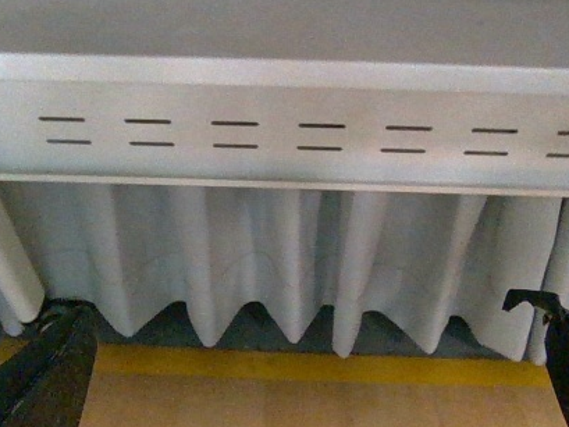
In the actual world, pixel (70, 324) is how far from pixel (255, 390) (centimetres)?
Approximately 70.4 centimetres.

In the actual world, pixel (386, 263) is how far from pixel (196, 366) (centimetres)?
Approximately 30.2 centimetres.

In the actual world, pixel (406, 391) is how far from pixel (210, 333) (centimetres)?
Approximately 28.4 centimetres.

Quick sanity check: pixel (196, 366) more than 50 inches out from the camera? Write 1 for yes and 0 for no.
0

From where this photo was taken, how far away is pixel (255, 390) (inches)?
Maybe 29.8 inches.

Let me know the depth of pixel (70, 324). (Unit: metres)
Roughly 0.089 metres from the viewpoint.

